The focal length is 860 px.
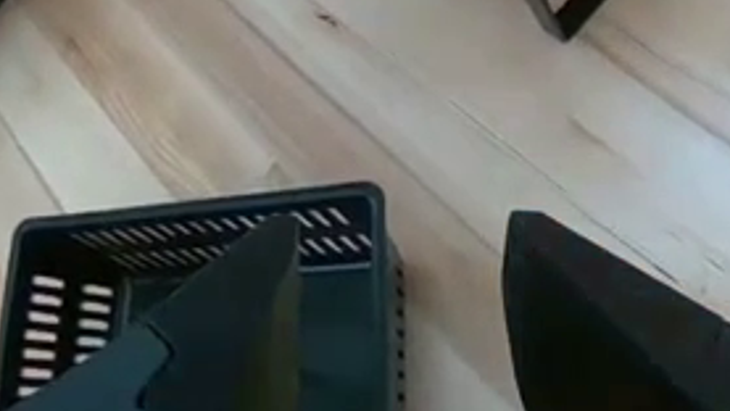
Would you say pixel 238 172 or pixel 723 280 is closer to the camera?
pixel 723 280

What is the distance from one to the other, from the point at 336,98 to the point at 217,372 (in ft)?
0.95

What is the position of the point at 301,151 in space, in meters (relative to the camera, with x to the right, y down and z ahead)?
(-0.026, -0.023, 0.355)

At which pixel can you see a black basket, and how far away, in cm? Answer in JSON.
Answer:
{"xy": [346, 351], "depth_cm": 32.3}

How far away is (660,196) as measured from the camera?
29.3 cm

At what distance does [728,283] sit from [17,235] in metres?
0.26

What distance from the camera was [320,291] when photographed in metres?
0.33

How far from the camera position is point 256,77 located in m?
0.38

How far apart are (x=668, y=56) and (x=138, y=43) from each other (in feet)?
0.80

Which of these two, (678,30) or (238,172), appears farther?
(238,172)

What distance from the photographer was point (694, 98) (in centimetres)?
29.5

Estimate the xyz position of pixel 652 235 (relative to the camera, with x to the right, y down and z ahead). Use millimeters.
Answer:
(94, 9, 291)

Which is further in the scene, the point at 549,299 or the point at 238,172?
the point at 238,172

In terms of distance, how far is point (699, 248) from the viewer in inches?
11.17

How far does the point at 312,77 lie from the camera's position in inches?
14.27

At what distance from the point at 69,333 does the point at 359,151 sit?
13.8 cm

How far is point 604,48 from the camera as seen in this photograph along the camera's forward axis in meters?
0.31

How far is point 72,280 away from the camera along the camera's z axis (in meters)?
0.35
